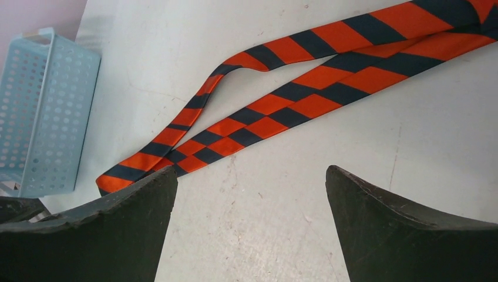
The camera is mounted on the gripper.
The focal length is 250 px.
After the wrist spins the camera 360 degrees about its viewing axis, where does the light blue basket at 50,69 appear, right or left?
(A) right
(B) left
(B)

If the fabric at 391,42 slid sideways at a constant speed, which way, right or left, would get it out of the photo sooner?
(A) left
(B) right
(B)

